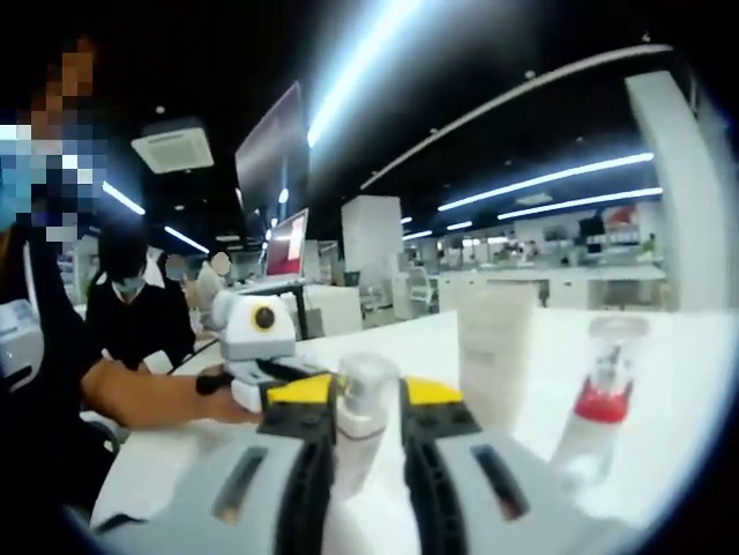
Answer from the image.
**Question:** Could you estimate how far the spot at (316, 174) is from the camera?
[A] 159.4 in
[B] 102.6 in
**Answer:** A

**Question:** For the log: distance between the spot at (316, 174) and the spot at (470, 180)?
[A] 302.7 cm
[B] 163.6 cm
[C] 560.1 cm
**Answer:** A

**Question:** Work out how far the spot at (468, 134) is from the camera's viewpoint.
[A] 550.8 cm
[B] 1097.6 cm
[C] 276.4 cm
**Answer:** C

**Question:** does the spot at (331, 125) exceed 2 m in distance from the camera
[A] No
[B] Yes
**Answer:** B

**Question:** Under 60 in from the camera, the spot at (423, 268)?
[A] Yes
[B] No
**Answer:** B

